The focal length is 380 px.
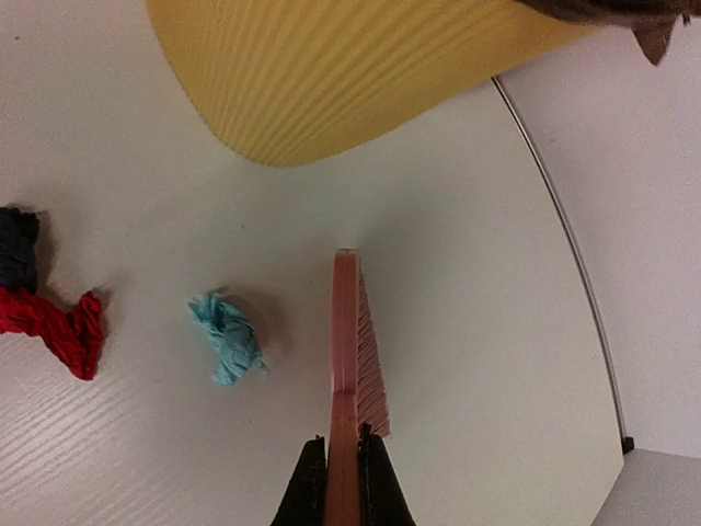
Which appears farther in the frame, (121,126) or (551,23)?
(121,126)

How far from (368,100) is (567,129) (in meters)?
0.30

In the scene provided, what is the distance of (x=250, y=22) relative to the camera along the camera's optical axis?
10.6 cm

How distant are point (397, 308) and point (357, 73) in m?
0.16

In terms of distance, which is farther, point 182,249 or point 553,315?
point 553,315

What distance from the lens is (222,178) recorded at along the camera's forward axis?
203 mm

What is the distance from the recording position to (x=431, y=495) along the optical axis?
0.25 m

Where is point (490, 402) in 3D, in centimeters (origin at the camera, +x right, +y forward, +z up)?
(12.2, 28.2, -11.5)

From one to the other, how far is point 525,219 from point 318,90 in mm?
267

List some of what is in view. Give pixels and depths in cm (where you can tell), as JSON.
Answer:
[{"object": "light blue scrap", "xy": [228, 338], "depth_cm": 18.0}, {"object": "brush", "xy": [348, 351]}]

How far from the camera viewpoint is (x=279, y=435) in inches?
7.96

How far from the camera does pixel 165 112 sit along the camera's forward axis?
0.623 ft

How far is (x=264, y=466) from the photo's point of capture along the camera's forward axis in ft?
0.64

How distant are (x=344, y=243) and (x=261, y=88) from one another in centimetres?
11.8

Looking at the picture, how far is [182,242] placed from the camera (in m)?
0.19

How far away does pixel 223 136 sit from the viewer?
0.20 m

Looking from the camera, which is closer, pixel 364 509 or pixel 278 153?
pixel 364 509

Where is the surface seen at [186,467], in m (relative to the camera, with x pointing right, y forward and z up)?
(-0.086, 0.175, -0.112)
